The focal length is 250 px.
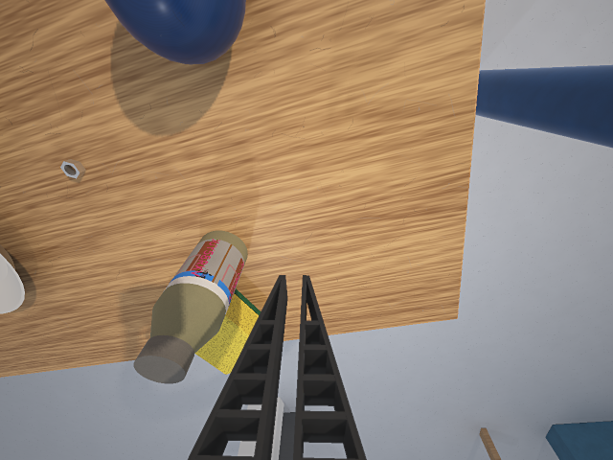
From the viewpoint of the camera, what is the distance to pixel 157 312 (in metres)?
0.163

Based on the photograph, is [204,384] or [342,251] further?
[204,384]

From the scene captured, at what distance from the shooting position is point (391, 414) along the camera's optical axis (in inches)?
72.95

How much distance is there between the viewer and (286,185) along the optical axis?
0.687 feet

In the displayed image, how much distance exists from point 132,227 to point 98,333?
0.197 meters

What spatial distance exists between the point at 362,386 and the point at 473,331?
0.799 meters

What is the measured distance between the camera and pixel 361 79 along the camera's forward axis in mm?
167

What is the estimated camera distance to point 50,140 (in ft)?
0.645

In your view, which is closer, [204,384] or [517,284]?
[517,284]

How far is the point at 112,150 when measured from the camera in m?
0.199

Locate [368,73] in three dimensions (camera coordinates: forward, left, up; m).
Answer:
(0.166, -0.041, 0.105)

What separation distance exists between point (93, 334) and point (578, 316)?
1900 mm

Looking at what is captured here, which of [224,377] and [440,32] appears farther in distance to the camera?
[224,377]

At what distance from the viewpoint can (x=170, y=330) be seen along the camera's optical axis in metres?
0.154

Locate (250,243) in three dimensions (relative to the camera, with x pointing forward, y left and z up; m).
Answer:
(0.242, 0.055, -0.014)

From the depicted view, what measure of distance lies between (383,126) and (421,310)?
0.688ft

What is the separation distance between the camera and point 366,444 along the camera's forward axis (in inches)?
84.85
